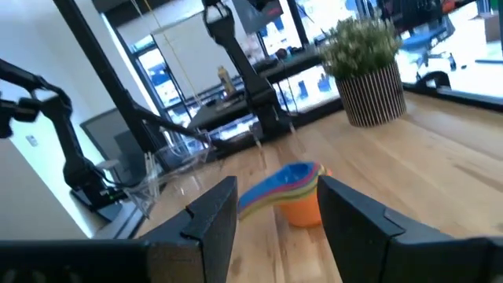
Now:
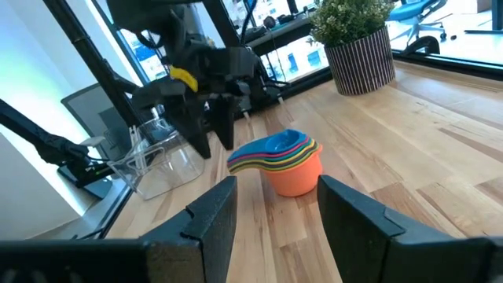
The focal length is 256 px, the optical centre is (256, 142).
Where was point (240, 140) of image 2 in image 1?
[253, 168]
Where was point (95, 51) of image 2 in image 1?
[118, 82]
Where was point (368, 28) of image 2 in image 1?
[379, 64]
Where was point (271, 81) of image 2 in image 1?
[283, 111]
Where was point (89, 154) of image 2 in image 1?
[105, 177]
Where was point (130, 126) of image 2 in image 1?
[145, 152]
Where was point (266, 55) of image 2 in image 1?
[278, 83]
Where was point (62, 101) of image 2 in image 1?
[81, 124]
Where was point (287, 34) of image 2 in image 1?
[298, 65]
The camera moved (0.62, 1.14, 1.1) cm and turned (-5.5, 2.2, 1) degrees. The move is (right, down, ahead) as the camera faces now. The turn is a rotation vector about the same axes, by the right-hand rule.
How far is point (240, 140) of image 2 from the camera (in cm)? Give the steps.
Same point in image 1: (253, 168)
Lens distortion: small
Without the rotation = (253, 168) rotated by (5.5, -2.2, -1) degrees = (243, 143)
Shift in x = 243 - 240 = 3 px, too small to triangulate
Depth by eye: about 61.5 cm
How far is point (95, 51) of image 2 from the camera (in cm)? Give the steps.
Same point in image 1: (118, 82)
Lens distortion: small
Without the rotation = (118, 82) rotated by (5.5, -2.2, -1) degrees = (100, 56)
Shift in x = 100 - 95 = 5 px, too small to triangulate
Depth by eye: about 66.2 cm
